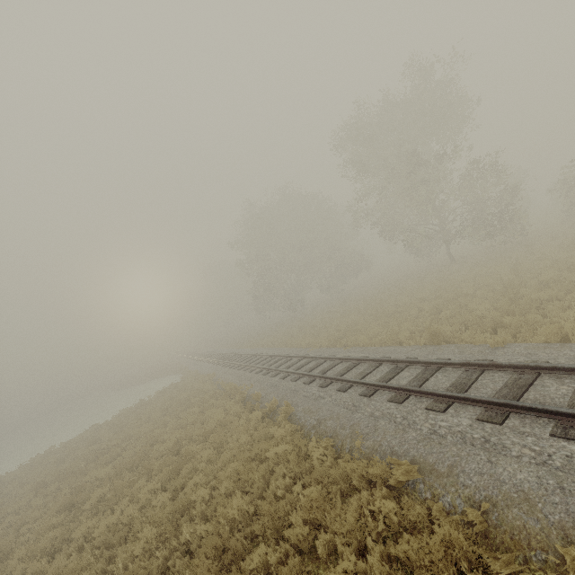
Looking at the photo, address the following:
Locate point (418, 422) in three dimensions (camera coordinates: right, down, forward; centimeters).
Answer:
(308, 318, 677)

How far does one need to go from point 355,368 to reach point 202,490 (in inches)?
260

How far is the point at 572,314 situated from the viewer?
8586 mm

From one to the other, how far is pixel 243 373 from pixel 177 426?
512 centimetres

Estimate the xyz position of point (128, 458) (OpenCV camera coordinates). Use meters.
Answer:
(-7.59, 8.14, 13.68)

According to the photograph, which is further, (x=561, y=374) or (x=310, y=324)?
(x=310, y=324)

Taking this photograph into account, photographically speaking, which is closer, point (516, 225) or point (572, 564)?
point (572, 564)

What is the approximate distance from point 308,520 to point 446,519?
256 cm

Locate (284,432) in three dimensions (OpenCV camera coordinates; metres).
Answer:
(-0.10, 4.70, 9.30)

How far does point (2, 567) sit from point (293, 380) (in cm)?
1105

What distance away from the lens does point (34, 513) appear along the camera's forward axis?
11594 mm

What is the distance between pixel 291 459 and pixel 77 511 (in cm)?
900

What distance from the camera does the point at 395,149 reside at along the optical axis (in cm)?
2455

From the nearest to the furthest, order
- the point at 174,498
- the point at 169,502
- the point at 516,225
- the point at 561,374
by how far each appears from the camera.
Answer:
the point at 561,374
the point at 169,502
the point at 174,498
the point at 516,225

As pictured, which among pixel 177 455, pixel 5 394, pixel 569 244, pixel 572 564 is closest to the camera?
pixel 572 564

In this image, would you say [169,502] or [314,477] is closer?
[314,477]

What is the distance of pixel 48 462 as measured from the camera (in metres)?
19.6

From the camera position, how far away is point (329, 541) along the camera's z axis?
17.3 ft

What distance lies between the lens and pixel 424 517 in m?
5.00

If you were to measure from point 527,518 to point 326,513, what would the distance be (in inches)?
130

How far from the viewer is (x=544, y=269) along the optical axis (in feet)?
47.3

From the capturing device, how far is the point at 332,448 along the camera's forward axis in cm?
769
